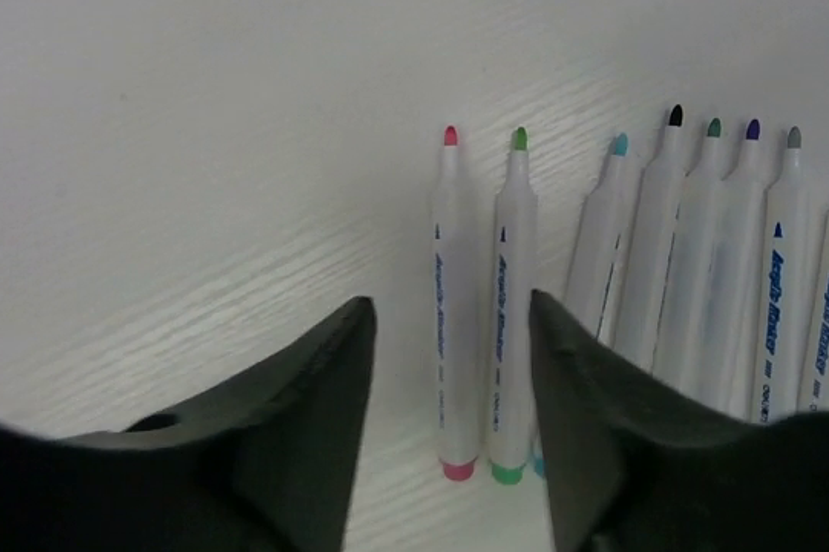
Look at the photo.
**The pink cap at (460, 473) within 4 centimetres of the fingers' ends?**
no

